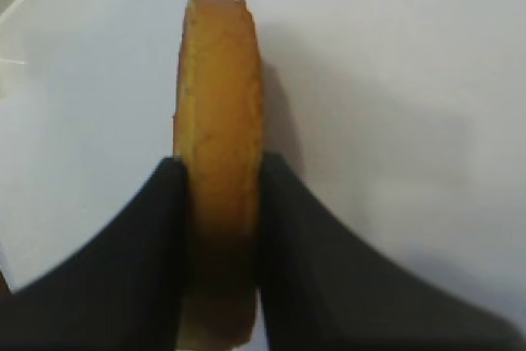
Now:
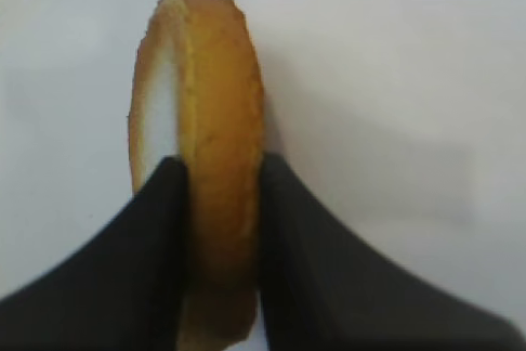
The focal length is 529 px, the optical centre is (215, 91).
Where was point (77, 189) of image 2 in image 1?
[148, 150]
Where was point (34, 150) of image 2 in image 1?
[102, 114]
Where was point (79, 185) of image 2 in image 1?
[150, 147]
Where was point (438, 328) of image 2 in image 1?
on the gripper
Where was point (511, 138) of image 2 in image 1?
out of view
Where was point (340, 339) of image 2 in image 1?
on the gripper
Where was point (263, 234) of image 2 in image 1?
on the gripper
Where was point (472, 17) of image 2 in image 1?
out of view
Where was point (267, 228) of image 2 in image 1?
on the gripper
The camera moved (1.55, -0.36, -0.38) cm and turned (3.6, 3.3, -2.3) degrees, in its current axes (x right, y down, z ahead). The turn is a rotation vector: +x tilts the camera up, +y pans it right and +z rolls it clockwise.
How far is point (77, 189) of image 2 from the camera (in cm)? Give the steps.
Same point in image 1: (148, 150)
Lens distortion: small
With the camera's turn undone = (148, 150) rotated by (-3.6, -3.3, 2.3) degrees = (113, 181)
Parallax in x = 113 - 77 = 36 px
Pixels from centre = 113 - 215 = -102 px
Depth = (focal length · move right - pixels from centre · move ahead) / parallax = (529 · 1.55 - (-102) · (-0.38)) / 36 = (819.95 - 38.76) / 36 = 781.19 / 36 = 21.7 cm
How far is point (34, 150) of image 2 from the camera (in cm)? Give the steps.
Same point in image 1: (102, 114)
Lens distortion: small
With the camera's turn undone = (102, 114) rotated by (-3.6, -3.3, 2.3) degrees = (68, 143)
Parallax in x = 68 - 34 = 34 px
Pixels from centre = 68 - 215 = -147 px
Depth = (focal length · move right - pixels from centre · move ahead) / parallax = (529 · 1.55 - (-147) · (-0.38)) / 34 = (819.95 - 55.86) / 34 = 764.09 / 34 = 22.5 cm
